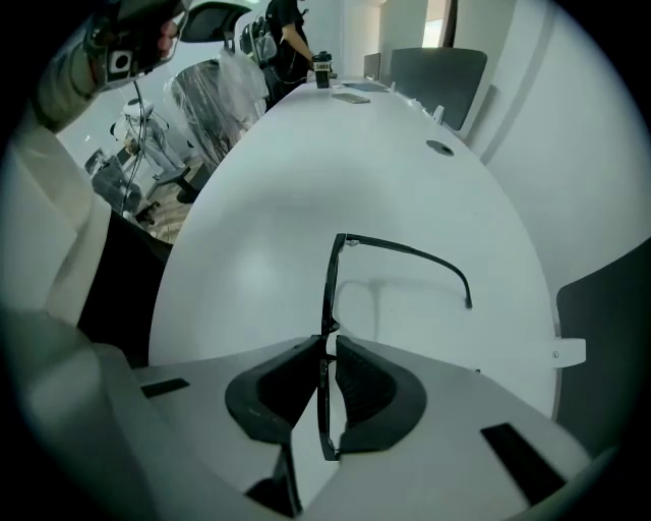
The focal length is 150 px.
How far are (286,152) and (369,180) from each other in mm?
166

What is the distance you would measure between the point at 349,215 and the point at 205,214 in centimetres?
20.7

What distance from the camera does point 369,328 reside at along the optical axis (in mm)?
128

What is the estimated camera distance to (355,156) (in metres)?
0.229

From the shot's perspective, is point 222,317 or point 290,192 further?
point 290,192

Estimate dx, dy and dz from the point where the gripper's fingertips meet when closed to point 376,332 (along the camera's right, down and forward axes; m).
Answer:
(0.051, 0.011, 0.020)

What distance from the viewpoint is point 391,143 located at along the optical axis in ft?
0.826

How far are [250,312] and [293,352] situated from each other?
7.6cm

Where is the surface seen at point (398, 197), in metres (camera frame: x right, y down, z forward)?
(0.094, -0.084, 0.186)

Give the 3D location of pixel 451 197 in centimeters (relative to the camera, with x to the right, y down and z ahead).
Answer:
(18.8, -9.6, 18.7)

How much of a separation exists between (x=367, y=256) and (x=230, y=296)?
0.486ft

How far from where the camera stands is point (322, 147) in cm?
24.5

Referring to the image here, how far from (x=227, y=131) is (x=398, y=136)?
0.597 metres

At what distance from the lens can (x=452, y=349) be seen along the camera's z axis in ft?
0.370

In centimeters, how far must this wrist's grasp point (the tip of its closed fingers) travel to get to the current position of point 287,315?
4.0

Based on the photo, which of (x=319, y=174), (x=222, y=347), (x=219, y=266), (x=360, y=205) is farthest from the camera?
(x=319, y=174)

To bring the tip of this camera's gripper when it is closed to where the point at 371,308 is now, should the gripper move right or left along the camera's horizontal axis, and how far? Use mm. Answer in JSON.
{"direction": "right", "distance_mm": 47}

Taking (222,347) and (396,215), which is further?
(396,215)

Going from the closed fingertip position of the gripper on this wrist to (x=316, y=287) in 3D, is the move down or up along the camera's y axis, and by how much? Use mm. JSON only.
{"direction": "up", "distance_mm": 28}

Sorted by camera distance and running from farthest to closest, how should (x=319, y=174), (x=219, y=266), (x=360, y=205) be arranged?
(x=319, y=174) > (x=360, y=205) > (x=219, y=266)

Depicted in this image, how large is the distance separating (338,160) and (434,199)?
16.1 centimetres

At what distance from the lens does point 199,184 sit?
55.8 cm

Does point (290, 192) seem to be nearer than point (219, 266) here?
No

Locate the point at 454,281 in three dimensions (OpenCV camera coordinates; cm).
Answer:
(13.7, 2.2, 13.8)

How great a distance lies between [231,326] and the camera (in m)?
0.129

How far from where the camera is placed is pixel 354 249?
158 mm

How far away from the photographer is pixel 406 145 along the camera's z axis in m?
0.253
